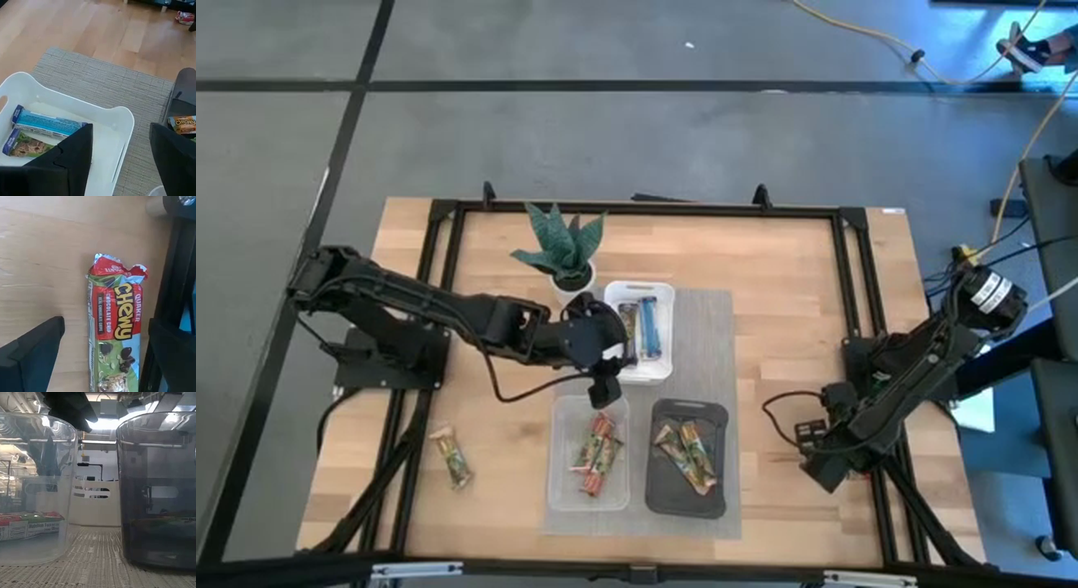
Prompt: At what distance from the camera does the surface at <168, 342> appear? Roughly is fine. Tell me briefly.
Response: Approximately 0.08 m.

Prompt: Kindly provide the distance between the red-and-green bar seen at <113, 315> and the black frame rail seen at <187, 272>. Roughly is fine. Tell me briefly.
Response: Looks like 0.05 m.

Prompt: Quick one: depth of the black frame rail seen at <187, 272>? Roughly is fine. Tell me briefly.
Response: About 0.10 m.

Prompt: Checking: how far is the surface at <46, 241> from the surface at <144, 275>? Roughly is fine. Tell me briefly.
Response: They're about 0.06 m apart.

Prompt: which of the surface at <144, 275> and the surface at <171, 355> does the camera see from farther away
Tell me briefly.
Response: The farther one is the surface at <144, 275>.

